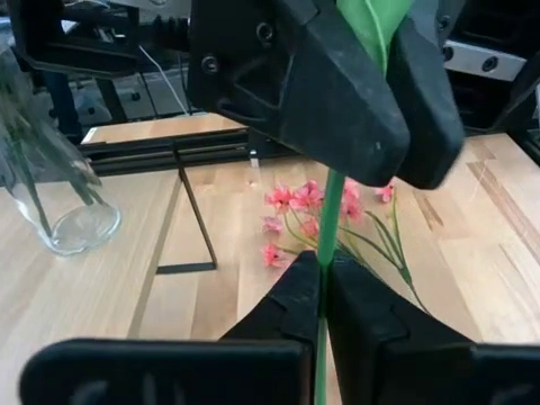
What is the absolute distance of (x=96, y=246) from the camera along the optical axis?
27.4 centimetres

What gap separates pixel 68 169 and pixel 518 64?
261 millimetres

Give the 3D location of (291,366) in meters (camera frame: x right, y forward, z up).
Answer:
(0.002, 0.035, -0.016)

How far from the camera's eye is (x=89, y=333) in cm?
22.0

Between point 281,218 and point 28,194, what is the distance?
30.2 cm

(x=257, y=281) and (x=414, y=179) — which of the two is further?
(x=257, y=281)

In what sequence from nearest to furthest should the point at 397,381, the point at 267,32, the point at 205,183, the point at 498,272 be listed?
the point at 397,381 → the point at 267,32 → the point at 498,272 → the point at 205,183

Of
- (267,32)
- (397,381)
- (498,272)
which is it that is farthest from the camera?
(498,272)

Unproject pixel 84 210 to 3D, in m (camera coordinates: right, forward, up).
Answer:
(-0.137, 0.271, -0.006)

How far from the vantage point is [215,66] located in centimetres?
11.3

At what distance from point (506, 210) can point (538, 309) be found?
14.3cm

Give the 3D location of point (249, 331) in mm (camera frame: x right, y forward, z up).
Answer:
(-3, 61, -22)

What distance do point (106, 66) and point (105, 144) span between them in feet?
1.89

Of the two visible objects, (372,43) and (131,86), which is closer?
(372,43)

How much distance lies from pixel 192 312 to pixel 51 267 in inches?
6.52

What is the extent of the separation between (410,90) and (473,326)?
1.110 ft

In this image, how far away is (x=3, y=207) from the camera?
1.065 feet

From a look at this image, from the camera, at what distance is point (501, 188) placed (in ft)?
1.57

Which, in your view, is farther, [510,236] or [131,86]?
[131,86]

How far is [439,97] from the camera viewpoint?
0.266 feet

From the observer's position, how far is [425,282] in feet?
1.26

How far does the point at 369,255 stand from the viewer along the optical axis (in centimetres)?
42.1

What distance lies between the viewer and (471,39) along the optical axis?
13.5 centimetres
